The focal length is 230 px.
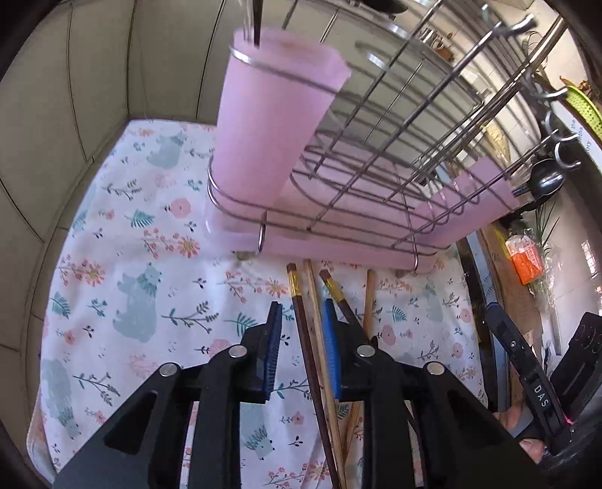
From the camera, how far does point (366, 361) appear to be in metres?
0.072

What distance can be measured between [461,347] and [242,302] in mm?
296

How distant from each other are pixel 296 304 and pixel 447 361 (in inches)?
8.61

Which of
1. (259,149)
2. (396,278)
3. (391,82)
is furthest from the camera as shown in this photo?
(391,82)

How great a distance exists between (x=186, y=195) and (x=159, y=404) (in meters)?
0.201

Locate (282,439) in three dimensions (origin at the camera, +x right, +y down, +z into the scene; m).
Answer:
(-0.015, 0.150, 0.137)

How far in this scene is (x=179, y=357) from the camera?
0.143 metres

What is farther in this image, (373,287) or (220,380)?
(373,287)

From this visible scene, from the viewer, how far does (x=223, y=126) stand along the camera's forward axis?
0.114m

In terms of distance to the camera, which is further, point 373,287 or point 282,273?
point 373,287

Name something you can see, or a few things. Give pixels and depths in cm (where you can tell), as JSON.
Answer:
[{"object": "wire dish rack", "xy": [376, 151]}, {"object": "floral cloth", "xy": [132, 263], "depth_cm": 15.8}]

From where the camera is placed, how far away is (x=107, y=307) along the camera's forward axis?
0.432 ft

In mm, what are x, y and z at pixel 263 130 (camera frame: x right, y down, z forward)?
(-20, -62, 109)

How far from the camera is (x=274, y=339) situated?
3.60 inches

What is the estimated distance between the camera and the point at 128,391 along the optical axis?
0.111 metres

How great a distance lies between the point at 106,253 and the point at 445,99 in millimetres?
1217

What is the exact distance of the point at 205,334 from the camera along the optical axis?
160 millimetres

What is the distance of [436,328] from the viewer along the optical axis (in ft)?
0.829
